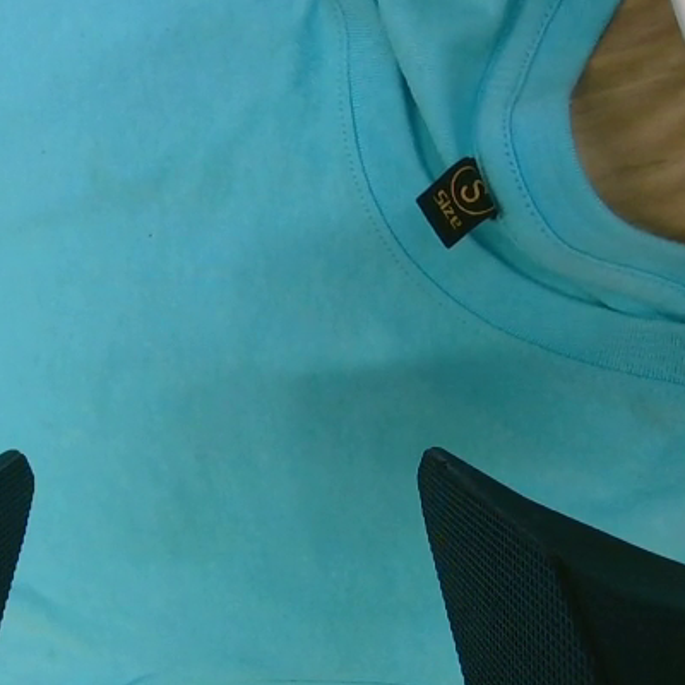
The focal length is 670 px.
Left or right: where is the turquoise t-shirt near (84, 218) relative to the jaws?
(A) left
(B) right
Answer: (A)
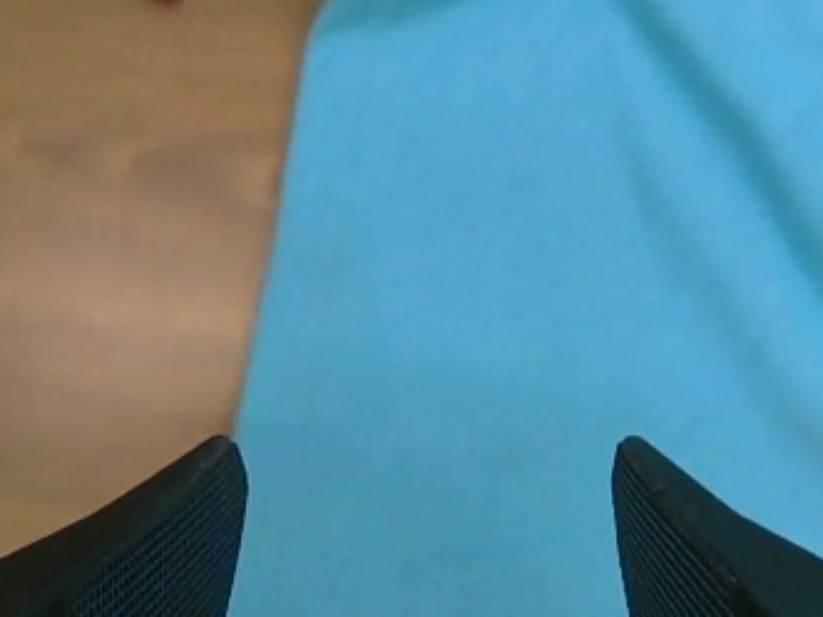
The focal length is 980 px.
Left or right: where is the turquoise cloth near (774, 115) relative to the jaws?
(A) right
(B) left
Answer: (A)
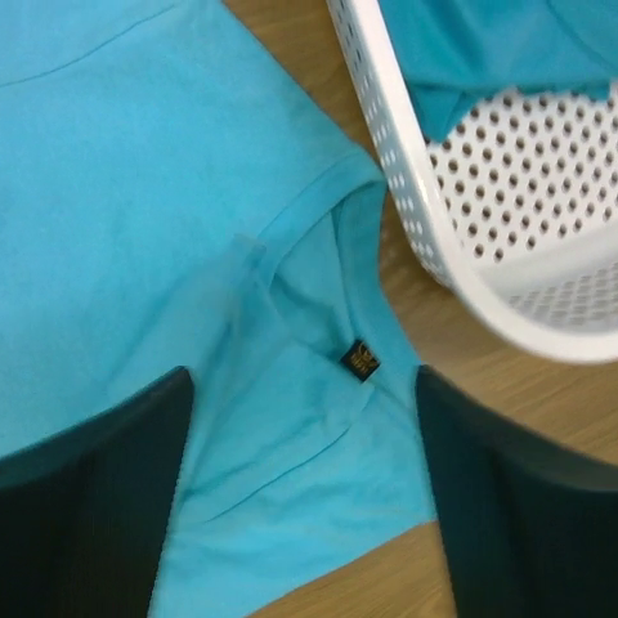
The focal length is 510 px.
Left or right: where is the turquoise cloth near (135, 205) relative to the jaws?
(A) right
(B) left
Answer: (B)
